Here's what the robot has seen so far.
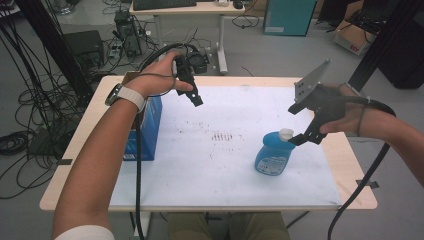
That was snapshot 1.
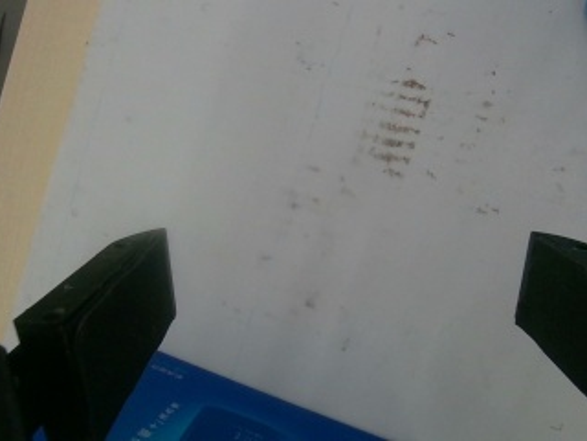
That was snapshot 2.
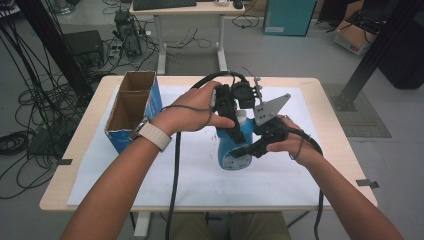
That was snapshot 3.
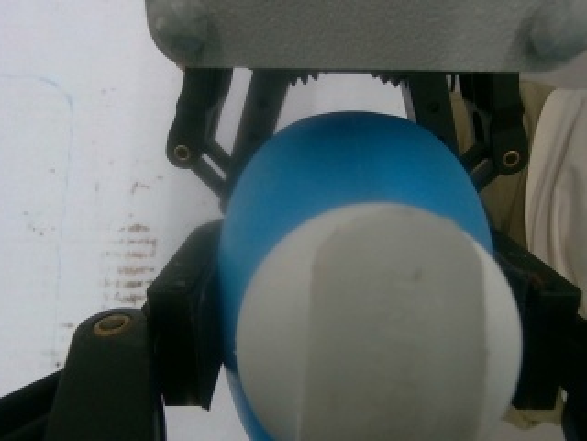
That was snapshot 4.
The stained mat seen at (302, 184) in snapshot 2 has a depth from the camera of 307 millimetres.
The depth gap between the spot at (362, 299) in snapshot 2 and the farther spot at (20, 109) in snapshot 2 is 59 millimetres.
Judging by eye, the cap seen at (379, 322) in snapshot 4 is 58 millimetres from the camera.
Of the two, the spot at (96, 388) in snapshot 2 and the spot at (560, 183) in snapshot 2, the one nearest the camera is the spot at (96, 388) in snapshot 2.
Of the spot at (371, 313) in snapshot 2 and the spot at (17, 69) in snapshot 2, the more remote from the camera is the spot at (17, 69) in snapshot 2.
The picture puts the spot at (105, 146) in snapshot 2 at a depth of 334 millimetres.
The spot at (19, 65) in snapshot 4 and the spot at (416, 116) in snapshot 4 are 353 millimetres apart.
